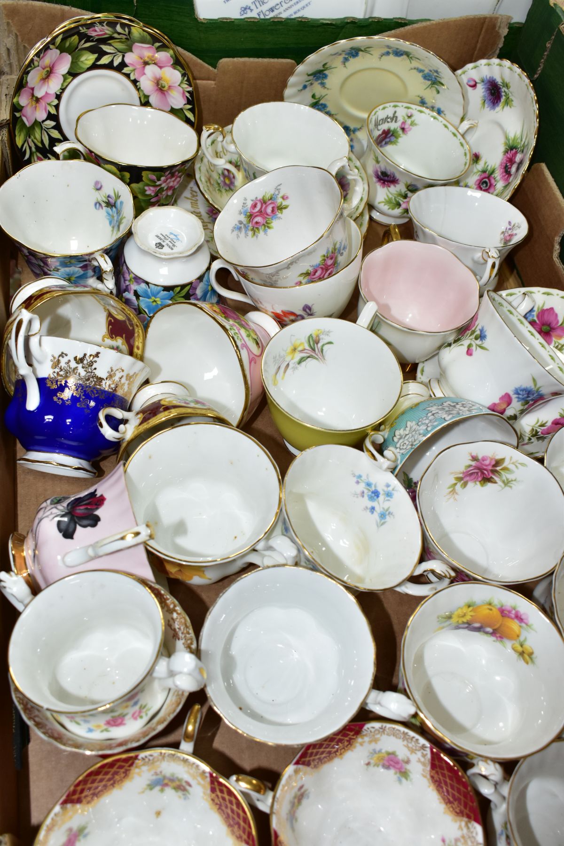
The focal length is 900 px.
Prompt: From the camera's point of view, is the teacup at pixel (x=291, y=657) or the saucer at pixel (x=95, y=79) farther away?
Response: The saucer

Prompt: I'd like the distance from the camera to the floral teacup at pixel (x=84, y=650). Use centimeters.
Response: Approx. 46.3 centimetres

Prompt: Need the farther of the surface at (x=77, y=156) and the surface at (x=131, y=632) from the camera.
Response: The surface at (x=77, y=156)

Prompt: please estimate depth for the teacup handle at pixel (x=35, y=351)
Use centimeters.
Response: Approx. 47.7 centimetres

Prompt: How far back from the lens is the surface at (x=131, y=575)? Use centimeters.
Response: Approx. 43.8 centimetres

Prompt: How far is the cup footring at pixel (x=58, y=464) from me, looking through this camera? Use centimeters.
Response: Approx. 50.6 centimetres

